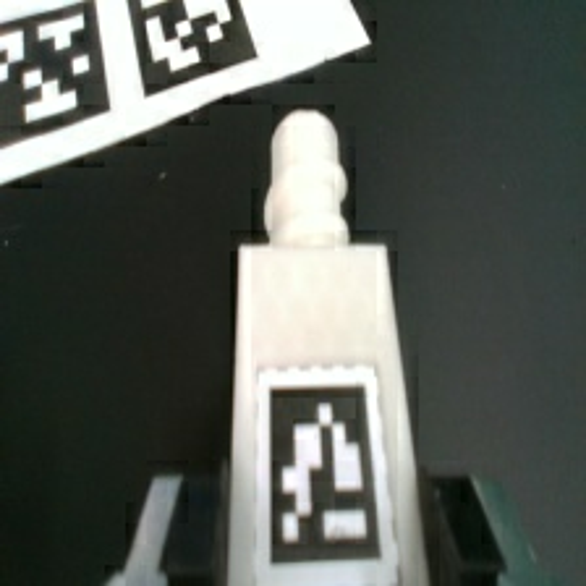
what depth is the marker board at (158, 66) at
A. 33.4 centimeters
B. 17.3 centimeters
B
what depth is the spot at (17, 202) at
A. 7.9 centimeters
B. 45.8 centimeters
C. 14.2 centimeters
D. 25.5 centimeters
C
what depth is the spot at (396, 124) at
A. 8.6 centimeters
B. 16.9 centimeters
B
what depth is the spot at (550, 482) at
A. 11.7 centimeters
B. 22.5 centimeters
A
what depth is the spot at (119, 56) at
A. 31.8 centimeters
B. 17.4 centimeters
B
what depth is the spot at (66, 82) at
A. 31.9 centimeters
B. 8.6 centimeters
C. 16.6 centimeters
C
